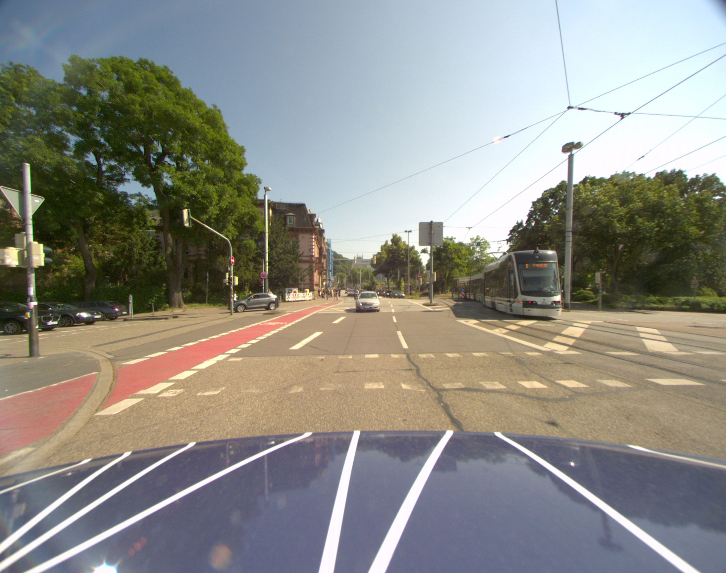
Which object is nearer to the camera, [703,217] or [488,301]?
[488,301]

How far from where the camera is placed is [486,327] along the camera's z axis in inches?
494

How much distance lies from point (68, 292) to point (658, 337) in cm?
3607

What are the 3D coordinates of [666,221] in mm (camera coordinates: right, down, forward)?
(26179, -5617, 24455)

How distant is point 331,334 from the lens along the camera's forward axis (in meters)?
10.3

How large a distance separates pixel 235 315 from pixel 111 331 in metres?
8.07

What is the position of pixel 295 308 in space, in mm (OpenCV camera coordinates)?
(-6603, 2106, 26319)

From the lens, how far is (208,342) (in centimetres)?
934

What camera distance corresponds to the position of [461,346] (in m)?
8.09

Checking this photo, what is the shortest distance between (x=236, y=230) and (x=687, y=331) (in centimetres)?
3207

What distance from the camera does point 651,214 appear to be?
2604 cm

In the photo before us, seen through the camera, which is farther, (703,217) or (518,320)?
(703,217)

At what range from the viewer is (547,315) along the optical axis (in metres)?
12.7

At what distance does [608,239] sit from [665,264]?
28110 millimetres

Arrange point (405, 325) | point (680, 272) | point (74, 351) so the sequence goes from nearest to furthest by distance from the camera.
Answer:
point (74, 351) → point (405, 325) → point (680, 272)

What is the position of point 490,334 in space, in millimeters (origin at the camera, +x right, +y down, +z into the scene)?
(4683, 1774, 10198)

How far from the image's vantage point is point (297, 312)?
21074 mm

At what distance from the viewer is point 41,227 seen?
889 inches

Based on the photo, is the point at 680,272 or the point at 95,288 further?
the point at 680,272

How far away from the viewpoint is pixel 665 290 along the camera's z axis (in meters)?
35.9

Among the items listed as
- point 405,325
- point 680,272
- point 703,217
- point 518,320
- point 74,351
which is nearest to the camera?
point 74,351

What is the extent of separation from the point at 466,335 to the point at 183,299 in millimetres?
27042

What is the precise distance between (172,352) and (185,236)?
20.1m
